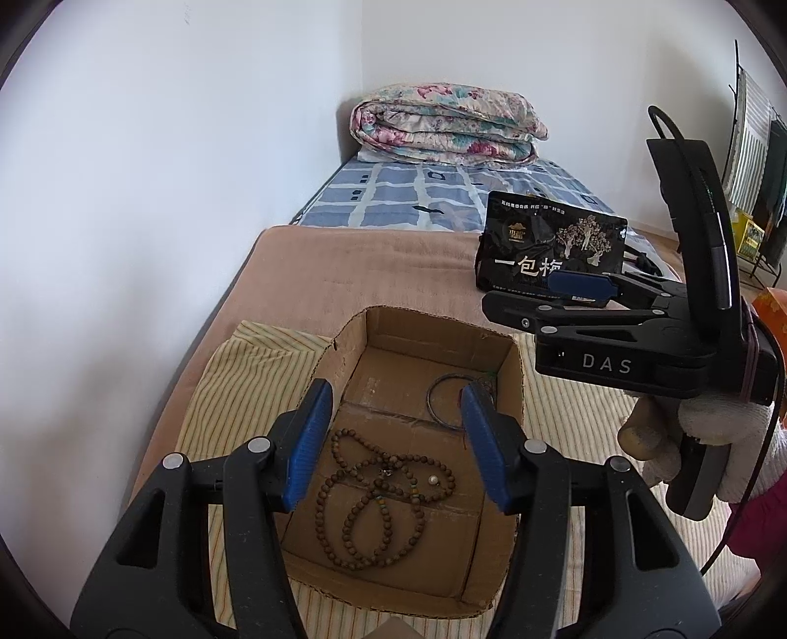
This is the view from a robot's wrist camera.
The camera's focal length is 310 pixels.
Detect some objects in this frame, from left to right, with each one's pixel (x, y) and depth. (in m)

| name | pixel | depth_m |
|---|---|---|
| striped cloth | [262, 372] | 0.317 |
| cardboard box | [380, 369] | 0.323 |
| brown bead necklace | [384, 475] | 0.235 |
| blue plaid bed sheet | [395, 195] | 0.769 |
| folded floral quilt | [453, 124] | 0.936 |

